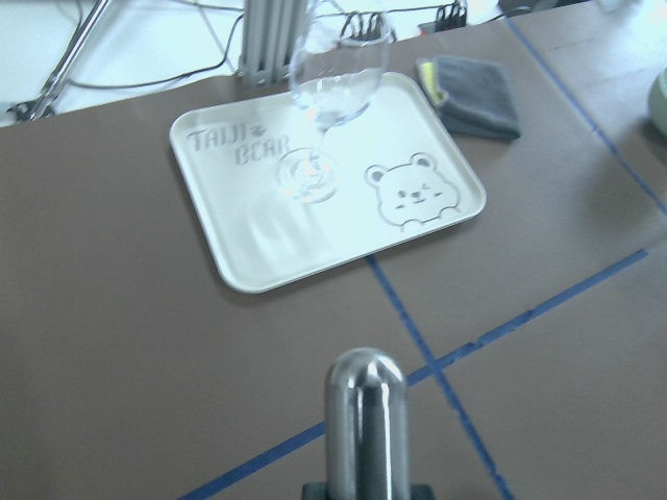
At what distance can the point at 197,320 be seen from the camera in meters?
0.436

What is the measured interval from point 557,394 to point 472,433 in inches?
3.99

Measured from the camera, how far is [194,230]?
0.477m

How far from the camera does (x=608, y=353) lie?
0.503 meters

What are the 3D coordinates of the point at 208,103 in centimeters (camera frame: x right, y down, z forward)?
(-14.3, -17.0, 55.2)

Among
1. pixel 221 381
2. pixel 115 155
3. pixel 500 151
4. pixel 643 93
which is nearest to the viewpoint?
pixel 221 381

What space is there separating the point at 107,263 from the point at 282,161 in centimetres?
20.6

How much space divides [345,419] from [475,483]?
0.356m

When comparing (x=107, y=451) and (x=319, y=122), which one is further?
(x=319, y=122)

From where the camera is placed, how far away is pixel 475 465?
423 millimetres

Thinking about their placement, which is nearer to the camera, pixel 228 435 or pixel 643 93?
pixel 228 435

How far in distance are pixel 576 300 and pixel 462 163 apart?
0.200m

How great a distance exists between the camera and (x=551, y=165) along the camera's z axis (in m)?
0.619

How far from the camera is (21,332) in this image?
40.3 centimetres

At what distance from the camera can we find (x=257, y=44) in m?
0.533

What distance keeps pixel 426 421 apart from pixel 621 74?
63.7cm

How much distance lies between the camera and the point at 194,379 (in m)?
0.411

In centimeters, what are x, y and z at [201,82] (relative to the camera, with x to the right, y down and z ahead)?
(-15.5, -19.9, 56.6)

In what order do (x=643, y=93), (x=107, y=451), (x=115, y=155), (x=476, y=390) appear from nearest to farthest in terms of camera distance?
(x=107, y=451), (x=476, y=390), (x=115, y=155), (x=643, y=93)

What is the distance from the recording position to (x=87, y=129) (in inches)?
19.99

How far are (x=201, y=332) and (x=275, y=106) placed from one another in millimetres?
283

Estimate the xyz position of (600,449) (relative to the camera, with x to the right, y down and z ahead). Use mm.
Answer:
(249, 184, 451)
